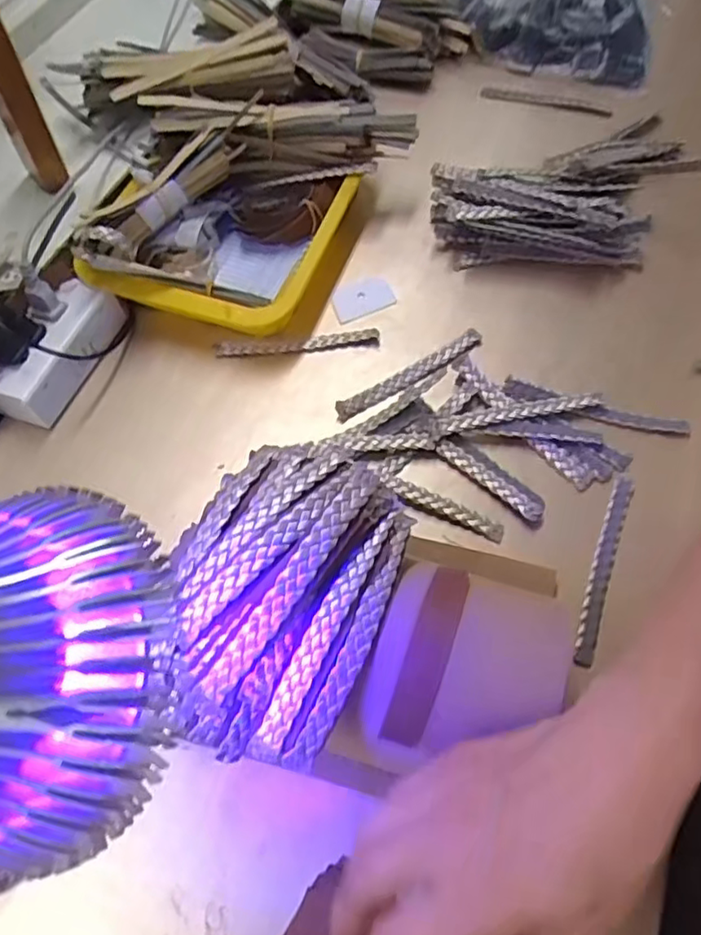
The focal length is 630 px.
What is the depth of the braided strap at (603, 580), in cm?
42.4
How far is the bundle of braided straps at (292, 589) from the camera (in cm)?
30.1
